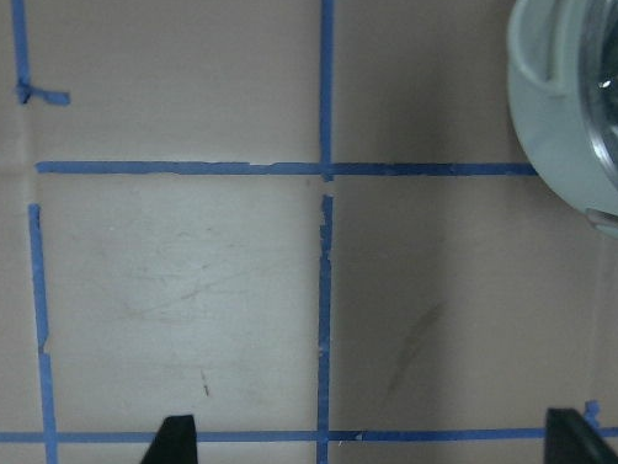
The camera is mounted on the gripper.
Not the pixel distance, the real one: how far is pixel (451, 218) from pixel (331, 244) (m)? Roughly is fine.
0.10

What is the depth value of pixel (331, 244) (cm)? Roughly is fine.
48

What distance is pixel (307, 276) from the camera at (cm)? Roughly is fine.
48

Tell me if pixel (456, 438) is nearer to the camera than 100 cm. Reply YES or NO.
YES

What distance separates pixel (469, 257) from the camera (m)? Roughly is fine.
0.48

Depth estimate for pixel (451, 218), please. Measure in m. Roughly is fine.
0.47

